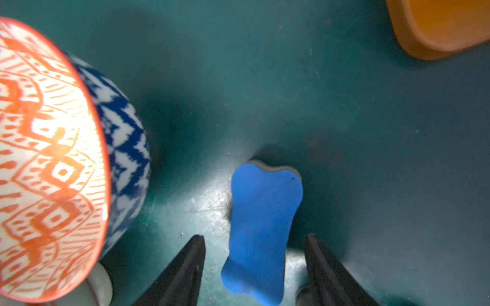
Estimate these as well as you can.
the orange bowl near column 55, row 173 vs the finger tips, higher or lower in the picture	higher
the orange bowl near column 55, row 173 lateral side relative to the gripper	left
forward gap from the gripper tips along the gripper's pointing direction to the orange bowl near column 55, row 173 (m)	0.03
